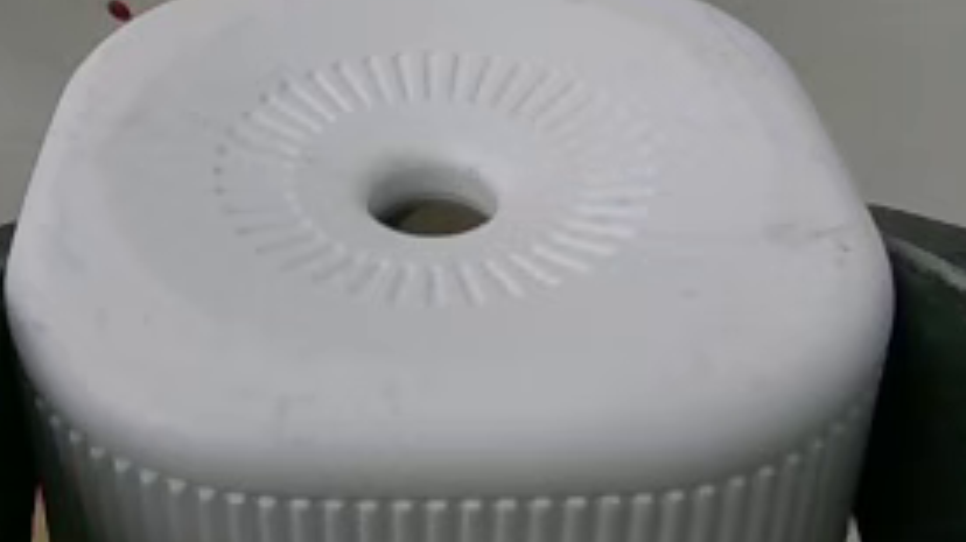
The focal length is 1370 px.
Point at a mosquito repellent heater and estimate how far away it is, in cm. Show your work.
Position in the image: (446, 302)
Opposite edges: (42, 459), (872, 388)
Apparent size = √((872 - 42)² + (459 - 388)²) = 833 px
Real size ≈ 4.7 cm
Depth = focal length · real size / apparent size = 1370 · 4.7 / 833 = 7.7 cm
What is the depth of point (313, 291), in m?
0.080
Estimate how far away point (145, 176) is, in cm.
9.0
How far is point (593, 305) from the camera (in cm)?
7.8
